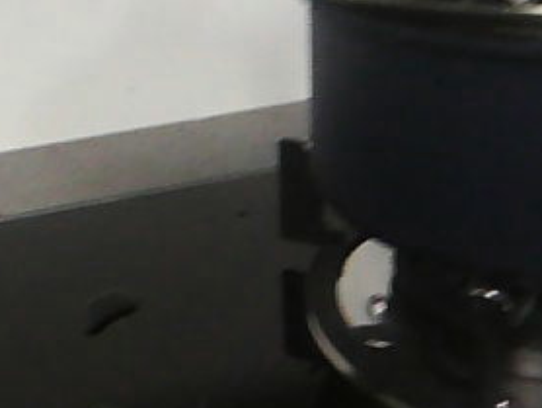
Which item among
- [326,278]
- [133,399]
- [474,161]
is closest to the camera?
[474,161]

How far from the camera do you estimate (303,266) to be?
1.460ft

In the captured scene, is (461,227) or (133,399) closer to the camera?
(461,227)

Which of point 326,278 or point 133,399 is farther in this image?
point 326,278

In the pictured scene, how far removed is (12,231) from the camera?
1.542 feet

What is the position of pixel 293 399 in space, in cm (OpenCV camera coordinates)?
(0.8, 7.3, 36.2)

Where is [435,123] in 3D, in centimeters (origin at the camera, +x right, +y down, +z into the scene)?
(4.7, -2.3, 28.6)

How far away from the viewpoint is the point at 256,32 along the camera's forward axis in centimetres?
58.9

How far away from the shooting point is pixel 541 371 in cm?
33.6

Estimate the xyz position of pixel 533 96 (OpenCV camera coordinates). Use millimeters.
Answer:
(69, -28, 267)

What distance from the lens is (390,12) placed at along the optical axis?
10.95 inches

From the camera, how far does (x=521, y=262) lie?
0.298 meters

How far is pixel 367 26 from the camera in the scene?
28.5cm

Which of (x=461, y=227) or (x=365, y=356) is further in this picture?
(x=365, y=356)

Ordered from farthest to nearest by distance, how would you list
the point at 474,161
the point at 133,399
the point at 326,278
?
the point at 326,278, the point at 133,399, the point at 474,161

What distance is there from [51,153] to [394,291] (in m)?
0.252

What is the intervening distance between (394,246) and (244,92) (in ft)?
0.980

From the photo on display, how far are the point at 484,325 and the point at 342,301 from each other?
82 mm

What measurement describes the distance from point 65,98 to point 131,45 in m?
0.050

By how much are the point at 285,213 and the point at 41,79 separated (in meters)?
0.193

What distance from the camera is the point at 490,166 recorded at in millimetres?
283

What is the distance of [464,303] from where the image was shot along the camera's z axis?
33.8 centimetres

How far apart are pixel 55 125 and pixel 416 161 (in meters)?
0.317
